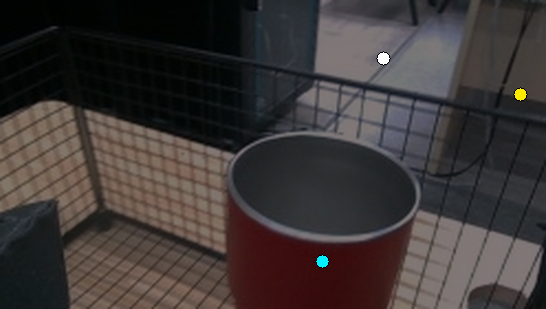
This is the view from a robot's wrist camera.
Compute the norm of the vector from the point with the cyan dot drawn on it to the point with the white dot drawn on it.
2.57 meters
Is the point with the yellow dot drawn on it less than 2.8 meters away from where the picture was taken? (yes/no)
Yes
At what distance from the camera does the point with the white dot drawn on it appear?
2.62 meters
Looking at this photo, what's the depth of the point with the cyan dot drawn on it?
0.18 meters
